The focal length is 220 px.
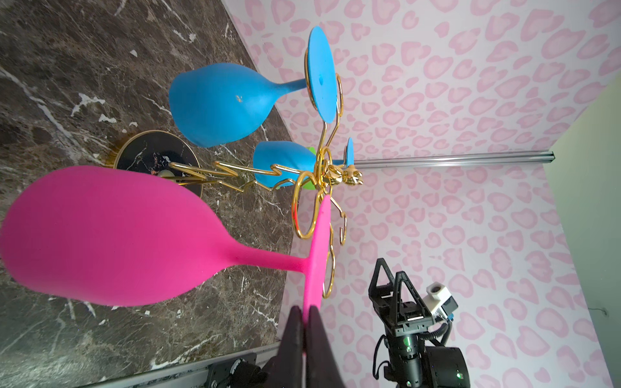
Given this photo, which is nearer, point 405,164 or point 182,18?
point 182,18

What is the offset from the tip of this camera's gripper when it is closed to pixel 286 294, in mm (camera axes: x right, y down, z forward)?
(-65, 344, 820)

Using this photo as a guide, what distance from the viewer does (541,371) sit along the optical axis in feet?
2.02

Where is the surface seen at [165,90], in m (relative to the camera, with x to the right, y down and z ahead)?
(-0.240, -0.170, 0.382)

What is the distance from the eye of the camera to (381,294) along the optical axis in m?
0.48

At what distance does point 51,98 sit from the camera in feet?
0.82

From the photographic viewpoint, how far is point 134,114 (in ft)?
1.10

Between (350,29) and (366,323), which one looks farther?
(366,323)

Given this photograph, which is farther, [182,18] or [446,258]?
[446,258]

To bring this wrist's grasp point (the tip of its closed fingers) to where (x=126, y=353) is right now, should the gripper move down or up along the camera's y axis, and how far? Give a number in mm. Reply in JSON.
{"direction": "down", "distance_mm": 172}

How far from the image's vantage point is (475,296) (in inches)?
28.75

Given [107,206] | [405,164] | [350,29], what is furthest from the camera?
[405,164]

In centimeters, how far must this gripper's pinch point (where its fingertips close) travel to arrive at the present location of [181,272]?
7.0

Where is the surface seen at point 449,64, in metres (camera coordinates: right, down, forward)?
(0.415, -0.341, 0.611)

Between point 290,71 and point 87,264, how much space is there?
27.92 inches

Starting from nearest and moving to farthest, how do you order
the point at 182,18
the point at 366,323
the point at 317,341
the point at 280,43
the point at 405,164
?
the point at 317,341 < the point at 182,18 < the point at 280,43 < the point at 366,323 < the point at 405,164

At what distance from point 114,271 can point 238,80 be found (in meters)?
0.18

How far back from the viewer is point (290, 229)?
0.90 m

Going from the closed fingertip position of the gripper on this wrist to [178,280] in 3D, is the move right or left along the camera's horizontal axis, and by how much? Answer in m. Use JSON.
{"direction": "left", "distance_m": 0.067}

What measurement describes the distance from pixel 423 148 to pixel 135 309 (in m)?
1.01

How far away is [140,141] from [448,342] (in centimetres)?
96.6

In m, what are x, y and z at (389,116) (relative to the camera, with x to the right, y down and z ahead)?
(0.319, -0.265, 0.790)

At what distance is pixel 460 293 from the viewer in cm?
74.5

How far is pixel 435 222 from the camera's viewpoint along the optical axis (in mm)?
855

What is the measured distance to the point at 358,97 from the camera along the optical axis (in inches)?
29.16

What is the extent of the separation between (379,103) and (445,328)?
0.63 meters

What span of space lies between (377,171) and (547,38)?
60.4cm
